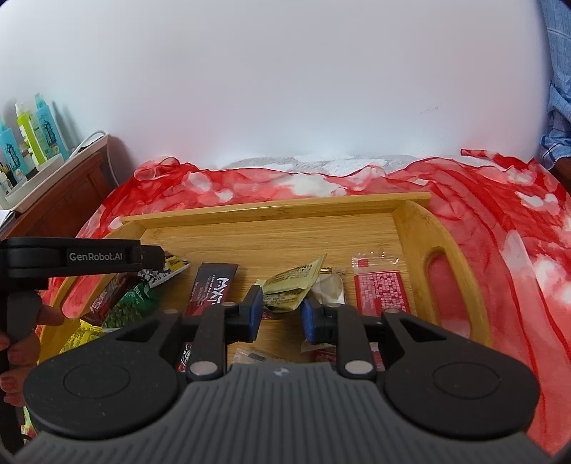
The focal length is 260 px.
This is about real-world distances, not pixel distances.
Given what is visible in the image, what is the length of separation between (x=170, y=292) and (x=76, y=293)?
0.403 ft

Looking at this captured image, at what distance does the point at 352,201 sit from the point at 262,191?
5.61 inches

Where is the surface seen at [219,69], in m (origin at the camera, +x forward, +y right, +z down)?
(0.418, -0.116, -0.291)

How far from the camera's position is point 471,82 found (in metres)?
0.333

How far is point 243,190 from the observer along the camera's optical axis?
0.369 metres

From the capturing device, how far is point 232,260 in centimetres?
24.7

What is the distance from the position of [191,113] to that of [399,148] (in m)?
0.413

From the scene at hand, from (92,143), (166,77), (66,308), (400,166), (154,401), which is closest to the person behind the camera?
(154,401)

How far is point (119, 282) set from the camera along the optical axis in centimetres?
22.6

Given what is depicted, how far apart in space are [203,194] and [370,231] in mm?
253

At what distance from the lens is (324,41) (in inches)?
14.15

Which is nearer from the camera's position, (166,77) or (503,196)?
(503,196)

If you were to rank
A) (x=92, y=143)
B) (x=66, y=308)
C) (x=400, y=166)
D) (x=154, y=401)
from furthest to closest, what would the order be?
(x=92, y=143) > (x=400, y=166) > (x=66, y=308) > (x=154, y=401)

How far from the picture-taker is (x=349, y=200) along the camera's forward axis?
264 millimetres

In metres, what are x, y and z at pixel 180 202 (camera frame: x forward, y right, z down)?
(0.382, -0.154, -0.038)

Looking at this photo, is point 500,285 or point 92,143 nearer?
point 500,285

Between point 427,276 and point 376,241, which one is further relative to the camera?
point 376,241

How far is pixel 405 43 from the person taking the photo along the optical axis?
1.075 feet

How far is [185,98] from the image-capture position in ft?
1.524

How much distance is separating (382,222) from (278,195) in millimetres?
149

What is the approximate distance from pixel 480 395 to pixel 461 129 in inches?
20.18

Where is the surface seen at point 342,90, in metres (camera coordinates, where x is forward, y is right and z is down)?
(0.410, 0.104, -0.236)

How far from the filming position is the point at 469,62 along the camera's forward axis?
310 mm
